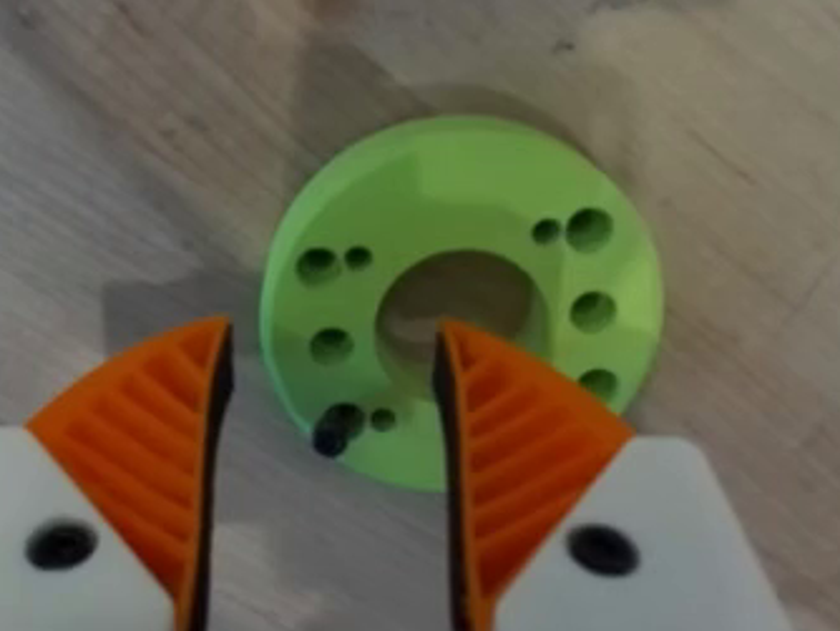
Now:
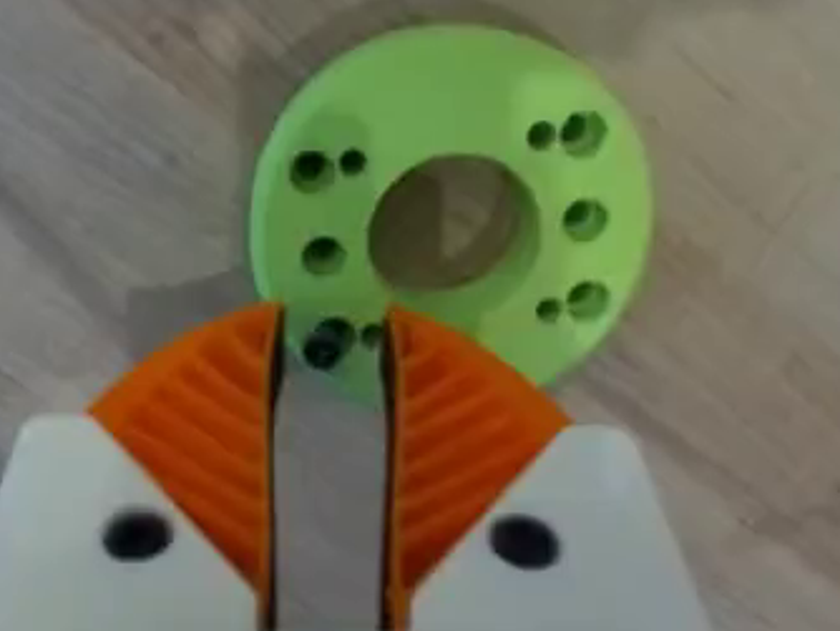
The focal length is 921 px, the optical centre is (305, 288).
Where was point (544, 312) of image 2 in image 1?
hidden
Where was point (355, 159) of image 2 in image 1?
[361, 255]
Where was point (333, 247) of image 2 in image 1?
[340, 338]
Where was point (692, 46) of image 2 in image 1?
[709, 130]
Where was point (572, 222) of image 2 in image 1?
[579, 313]
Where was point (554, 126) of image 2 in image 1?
[560, 223]
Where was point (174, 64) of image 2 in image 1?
[187, 156]
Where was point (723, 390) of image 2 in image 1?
[742, 462]
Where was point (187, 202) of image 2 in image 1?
[203, 285]
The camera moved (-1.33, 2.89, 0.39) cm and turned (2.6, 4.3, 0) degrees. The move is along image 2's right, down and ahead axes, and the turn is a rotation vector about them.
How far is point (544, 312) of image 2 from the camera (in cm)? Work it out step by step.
In image 1: hidden, so can't triangulate
Depth by eye ≈ 21.1 cm
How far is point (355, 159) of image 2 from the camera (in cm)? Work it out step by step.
In image 1: (361, 255)
Lens distortion: small
Without the rotation = (361, 255) rotated by (-2.6, -4.3, 0) degrees = (292, 297)
Disparity in y = 297 − 159 = 138 px
Pixels from centre = 297 − 288 = 9 px
Depth = (focal length × move down − pixels from centre × move ahead) / disparity = (921 × 2.89 − 9 × 0.39) / 138 = (2661.69 − 3.51) / 138 = 2658.18 / 138 = 19.3 cm
